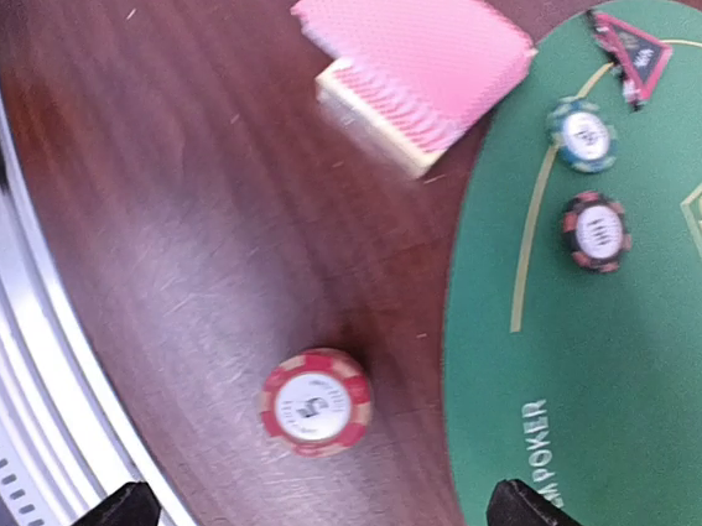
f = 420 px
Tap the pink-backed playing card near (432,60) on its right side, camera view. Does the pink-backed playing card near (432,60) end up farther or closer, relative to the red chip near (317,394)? closer
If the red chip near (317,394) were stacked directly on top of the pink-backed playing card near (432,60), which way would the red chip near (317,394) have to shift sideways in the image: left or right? right
